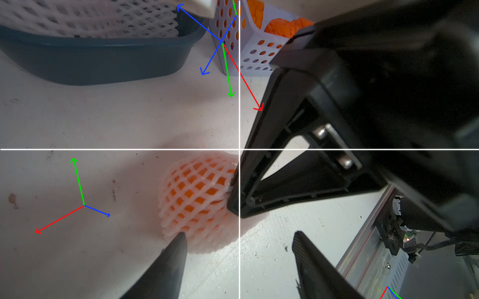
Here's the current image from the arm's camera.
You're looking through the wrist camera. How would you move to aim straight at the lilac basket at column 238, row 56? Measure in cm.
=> left: 0.2 and up: 8.8
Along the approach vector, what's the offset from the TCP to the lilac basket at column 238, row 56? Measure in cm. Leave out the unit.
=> 15.9
